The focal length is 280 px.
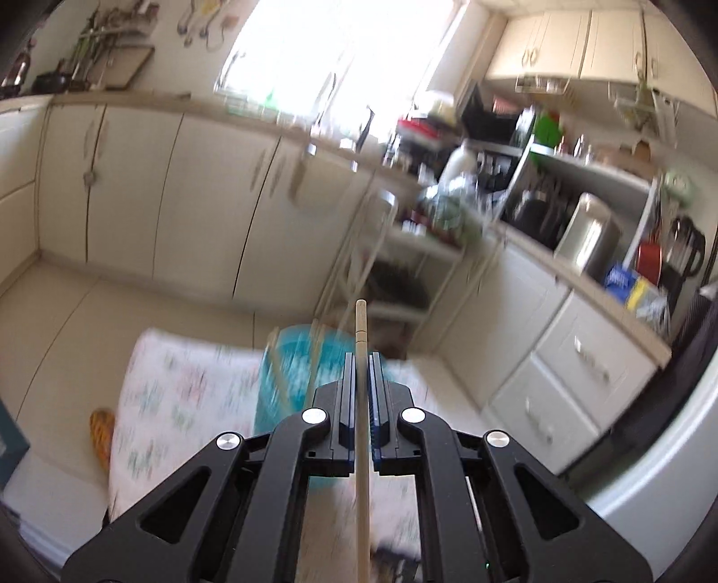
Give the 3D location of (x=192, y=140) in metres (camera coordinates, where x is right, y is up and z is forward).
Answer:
(-0.558, 0.514, 0.710)

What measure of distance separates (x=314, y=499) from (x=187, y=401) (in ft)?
0.643

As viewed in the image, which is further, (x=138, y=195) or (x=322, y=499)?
(x=138, y=195)

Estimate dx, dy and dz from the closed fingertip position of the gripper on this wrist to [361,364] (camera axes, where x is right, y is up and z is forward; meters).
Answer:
(0.002, 0.001, -0.006)

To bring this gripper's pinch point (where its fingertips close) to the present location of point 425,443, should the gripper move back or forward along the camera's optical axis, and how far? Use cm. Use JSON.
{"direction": "back", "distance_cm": 6.6}

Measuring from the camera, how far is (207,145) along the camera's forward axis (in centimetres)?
74.0

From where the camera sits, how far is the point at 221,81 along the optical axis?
1.004 m

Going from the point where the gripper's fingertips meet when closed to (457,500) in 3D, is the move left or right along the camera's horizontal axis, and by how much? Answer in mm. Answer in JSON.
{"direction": "right", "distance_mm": 22}

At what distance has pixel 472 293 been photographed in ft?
3.028

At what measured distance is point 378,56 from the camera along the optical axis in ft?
3.856

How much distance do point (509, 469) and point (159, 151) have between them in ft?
3.602

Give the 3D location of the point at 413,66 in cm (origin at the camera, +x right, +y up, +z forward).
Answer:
(34.3, 136.7, 123.3)

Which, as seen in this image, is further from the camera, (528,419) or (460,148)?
(460,148)

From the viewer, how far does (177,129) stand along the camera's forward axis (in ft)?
2.198

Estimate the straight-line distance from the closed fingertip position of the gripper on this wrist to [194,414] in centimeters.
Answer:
27.1

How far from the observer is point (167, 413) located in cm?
25.0

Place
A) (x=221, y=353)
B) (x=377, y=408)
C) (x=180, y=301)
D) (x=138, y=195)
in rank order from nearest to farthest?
(x=377, y=408) → (x=221, y=353) → (x=138, y=195) → (x=180, y=301)

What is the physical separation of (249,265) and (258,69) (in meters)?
1.079

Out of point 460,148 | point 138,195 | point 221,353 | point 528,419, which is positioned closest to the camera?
point 221,353

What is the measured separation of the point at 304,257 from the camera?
3.509 feet

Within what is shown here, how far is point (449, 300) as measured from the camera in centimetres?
101.5

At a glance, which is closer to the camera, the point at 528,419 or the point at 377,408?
the point at 377,408

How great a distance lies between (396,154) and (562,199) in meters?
0.875

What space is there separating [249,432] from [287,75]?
1576mm

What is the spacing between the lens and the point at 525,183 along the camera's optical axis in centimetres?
101.2

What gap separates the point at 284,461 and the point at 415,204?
105.7 centimetres

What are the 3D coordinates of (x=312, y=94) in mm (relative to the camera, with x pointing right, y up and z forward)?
(-242, 1064, 1204)
